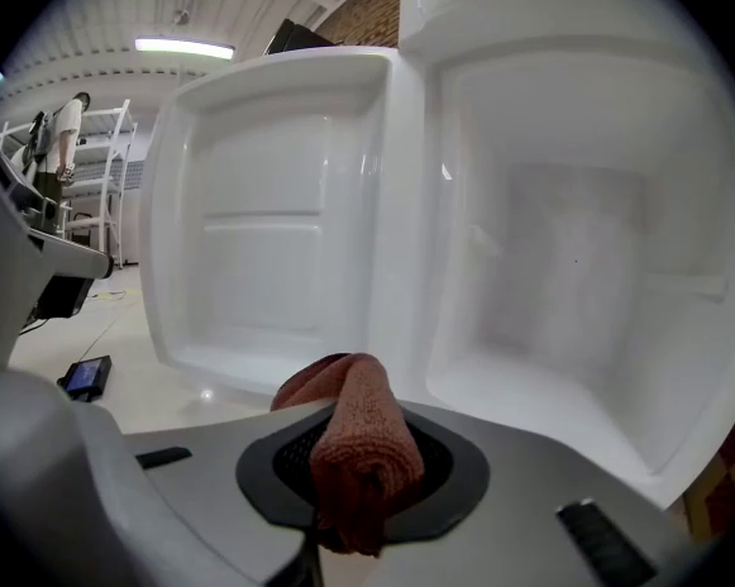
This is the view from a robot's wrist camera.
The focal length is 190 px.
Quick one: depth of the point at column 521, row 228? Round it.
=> 0.20 meters
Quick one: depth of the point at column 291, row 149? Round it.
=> 0.15 meters
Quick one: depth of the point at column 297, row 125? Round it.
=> 0.15 meters
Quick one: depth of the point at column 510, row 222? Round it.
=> 0.19 meters
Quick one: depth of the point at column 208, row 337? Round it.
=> 0.19 meters
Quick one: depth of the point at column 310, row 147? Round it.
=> 0.15 meters
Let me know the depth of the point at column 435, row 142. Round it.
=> 0.12 meters
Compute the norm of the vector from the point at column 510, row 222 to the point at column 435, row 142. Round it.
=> 0.14 meters
